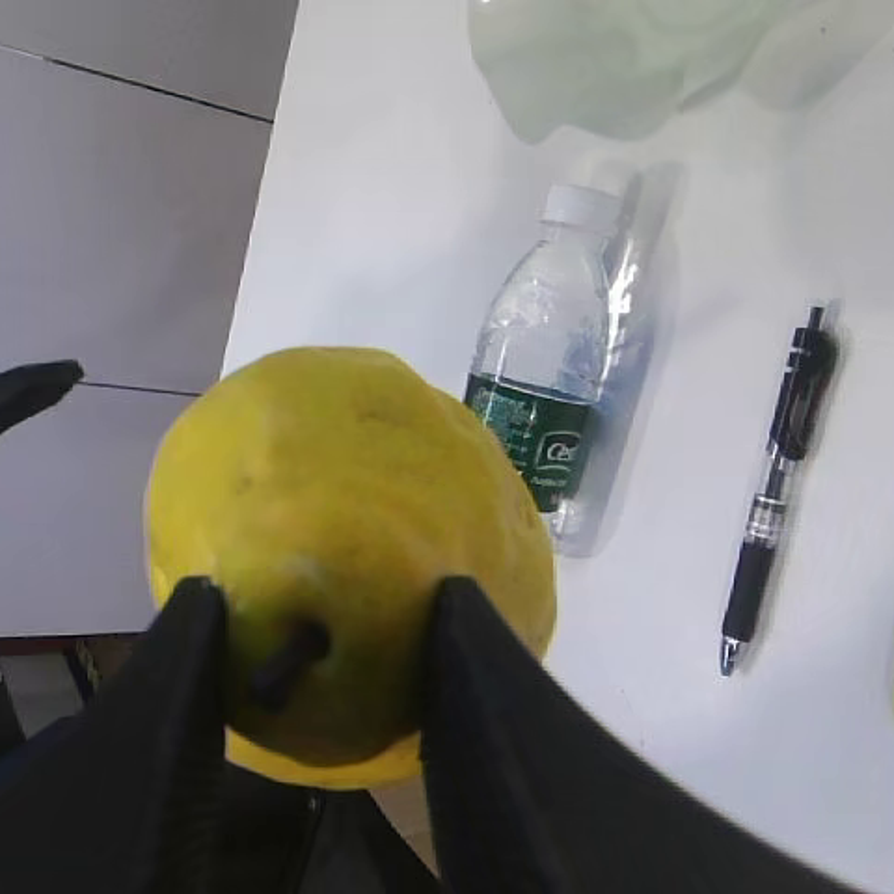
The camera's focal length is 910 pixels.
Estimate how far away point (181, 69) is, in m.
1.188
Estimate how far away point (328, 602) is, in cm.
10.9
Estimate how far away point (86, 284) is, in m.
1.229
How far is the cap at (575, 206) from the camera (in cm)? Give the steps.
Physical size ≈ 3.5 cm
Endpoints: (548, 201), (617, 216)
Apparent size = sqrt((617 - 548)^2 + (216 - 201)^2) = 71 px
Distance = focal length * physical size / apparent size = 910 * 3.5 / 71 = 44.9 cm
